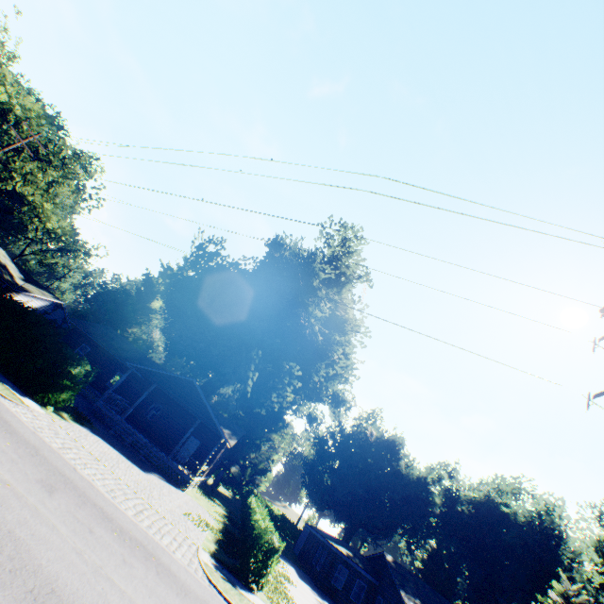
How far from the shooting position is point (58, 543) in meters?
7.12

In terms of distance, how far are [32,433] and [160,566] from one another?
7.26m

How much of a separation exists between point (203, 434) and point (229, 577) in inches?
686

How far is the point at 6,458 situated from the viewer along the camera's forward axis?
8.85 m

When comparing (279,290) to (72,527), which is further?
(279,290)

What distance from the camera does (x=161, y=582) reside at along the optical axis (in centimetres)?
885

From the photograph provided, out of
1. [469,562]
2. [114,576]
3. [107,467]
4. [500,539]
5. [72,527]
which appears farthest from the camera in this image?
[469,562]

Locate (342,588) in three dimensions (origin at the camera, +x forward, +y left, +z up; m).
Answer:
(27.67, -3.68, -26.25)

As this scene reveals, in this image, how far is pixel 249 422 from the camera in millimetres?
37281

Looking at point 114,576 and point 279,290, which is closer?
point 114,576

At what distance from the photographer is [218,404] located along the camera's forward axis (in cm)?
7050

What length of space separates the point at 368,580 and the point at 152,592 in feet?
95.5

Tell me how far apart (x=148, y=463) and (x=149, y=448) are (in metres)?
1.51

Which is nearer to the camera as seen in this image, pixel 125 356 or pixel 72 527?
pixel 72 527

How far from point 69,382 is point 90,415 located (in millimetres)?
8952

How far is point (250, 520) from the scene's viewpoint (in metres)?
21.9

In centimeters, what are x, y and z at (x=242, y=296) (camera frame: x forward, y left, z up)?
(3023, 600, 52)

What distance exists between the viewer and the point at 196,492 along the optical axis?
26859 mm

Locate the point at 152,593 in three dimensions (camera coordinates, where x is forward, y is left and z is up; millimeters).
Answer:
(8047, 3986, -7758)

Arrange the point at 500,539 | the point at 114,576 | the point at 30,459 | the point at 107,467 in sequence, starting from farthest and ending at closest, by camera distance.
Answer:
the point at 500,539, the point at 107,467, the point at 30,459, the point at 114,576

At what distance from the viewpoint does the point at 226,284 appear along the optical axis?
33625 millimetres

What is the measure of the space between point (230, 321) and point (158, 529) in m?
18.8

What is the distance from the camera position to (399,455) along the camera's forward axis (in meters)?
52.6
